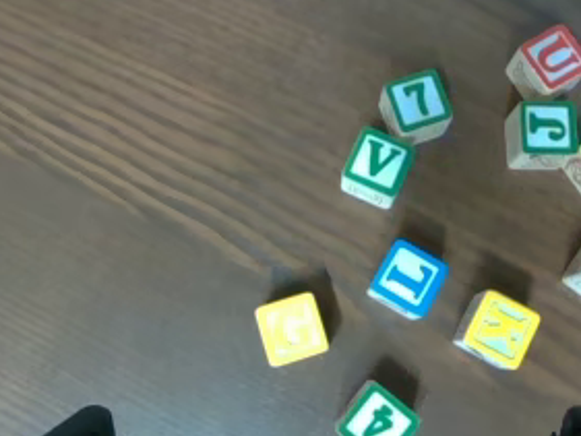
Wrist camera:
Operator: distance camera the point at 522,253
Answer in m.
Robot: 0.364 meters.
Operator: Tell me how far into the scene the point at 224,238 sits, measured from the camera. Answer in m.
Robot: 0.373 meters.
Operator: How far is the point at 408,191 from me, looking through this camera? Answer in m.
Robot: 0.373 meters.
